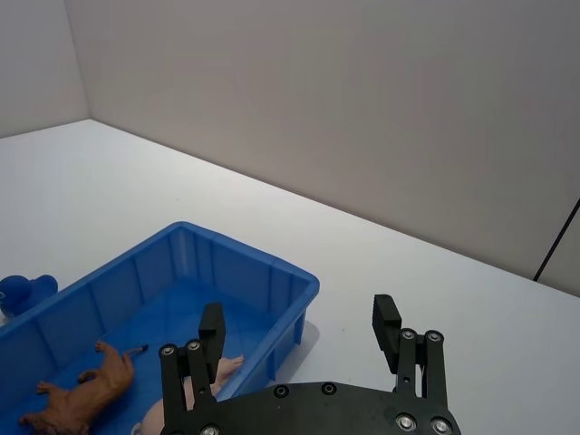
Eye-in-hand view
camera to the surface at (252, 419) distance pls
Reply in plain English. The distance between the lens and the surface at (252, 419) is 10 cm.
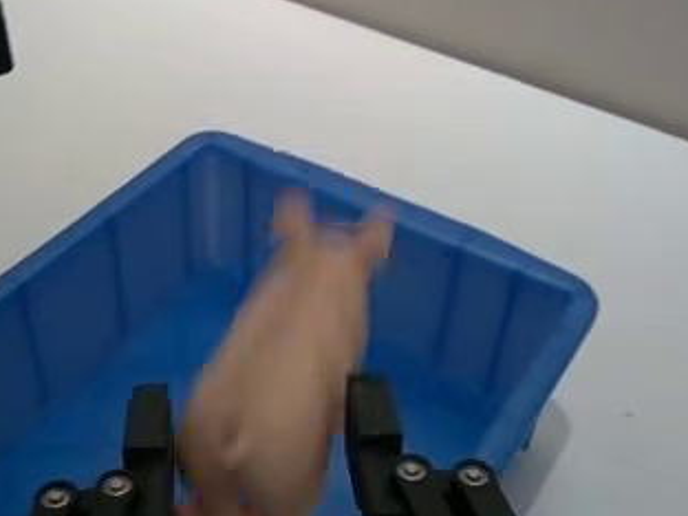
camera to the surface at (508, 437) distance pls
Reply in plain English. The distance between the lens and the surface at (508, 437) is 27 cm.
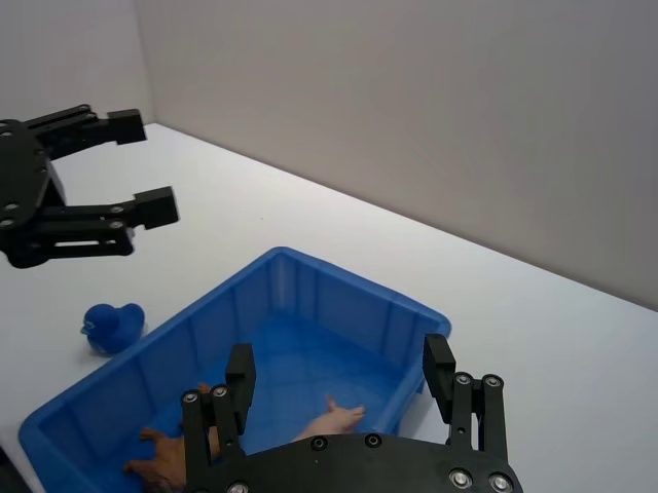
camera to the surface at (319, 274) distance pls
Reply in plain English. The distance between the lens and the surface at (319, 274) is 37 cm.
